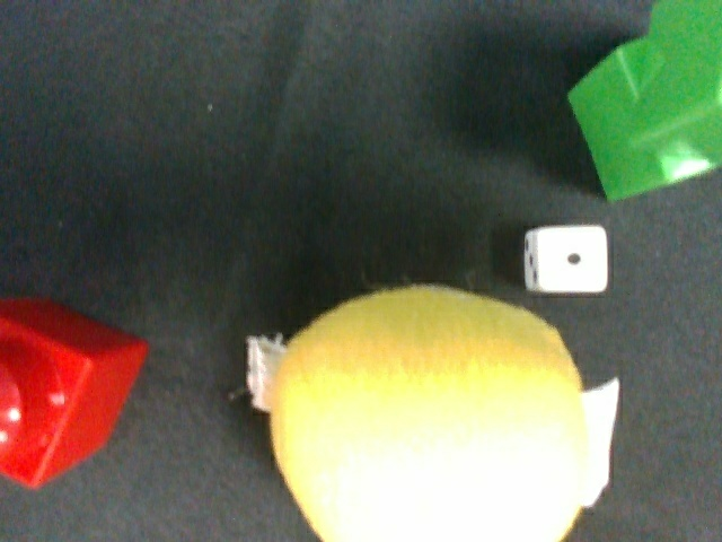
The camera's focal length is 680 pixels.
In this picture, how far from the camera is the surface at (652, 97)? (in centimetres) Around 13.8 centimeters
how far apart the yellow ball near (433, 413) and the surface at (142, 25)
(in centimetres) Around 13.1 centimeters
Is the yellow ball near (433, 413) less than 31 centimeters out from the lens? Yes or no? Yes
